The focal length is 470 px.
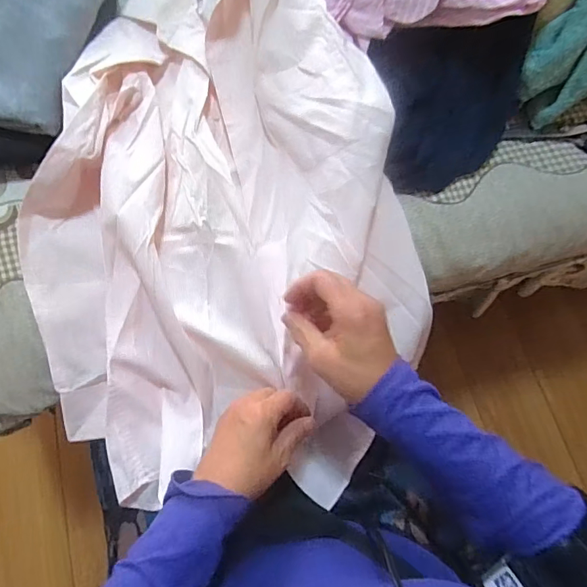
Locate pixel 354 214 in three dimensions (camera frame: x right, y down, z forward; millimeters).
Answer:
(60, -85, 502)

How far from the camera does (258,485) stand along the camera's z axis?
40.4 centimetres

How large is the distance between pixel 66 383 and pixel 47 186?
0.708ft

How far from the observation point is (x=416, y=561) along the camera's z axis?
463mm

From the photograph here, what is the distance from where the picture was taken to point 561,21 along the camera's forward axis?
53.4 centimetres

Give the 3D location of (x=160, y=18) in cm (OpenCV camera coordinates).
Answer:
(-17.5, -35.7, 57.2)

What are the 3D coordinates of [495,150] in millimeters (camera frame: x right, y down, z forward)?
(247, -181, 610)

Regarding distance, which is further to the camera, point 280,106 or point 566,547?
point 280,106

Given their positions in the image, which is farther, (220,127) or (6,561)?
(6,561)

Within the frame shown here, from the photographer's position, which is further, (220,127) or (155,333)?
(220,127)

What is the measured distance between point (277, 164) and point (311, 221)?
8.3 cm

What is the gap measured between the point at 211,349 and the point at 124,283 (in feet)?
0.391

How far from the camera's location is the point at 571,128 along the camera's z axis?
2.037ft

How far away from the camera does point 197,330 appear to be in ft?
1.624

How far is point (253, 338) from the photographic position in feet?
1.661

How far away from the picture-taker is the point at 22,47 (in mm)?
477

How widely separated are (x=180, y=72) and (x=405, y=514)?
0.558 meters

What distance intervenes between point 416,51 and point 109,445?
1.849 feet

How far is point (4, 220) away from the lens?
0.507 metres

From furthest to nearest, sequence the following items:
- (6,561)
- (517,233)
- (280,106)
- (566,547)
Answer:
(6,561)
(517,233)
(280,106)
(566,547)

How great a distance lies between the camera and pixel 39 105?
1.558ft

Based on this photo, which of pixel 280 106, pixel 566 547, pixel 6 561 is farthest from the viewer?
pixel 6 561

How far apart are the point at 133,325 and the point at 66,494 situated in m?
0.622
